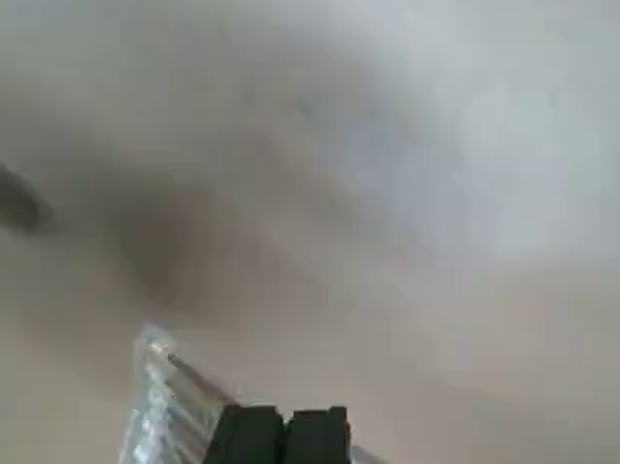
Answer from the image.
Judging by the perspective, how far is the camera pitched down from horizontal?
75 degrees
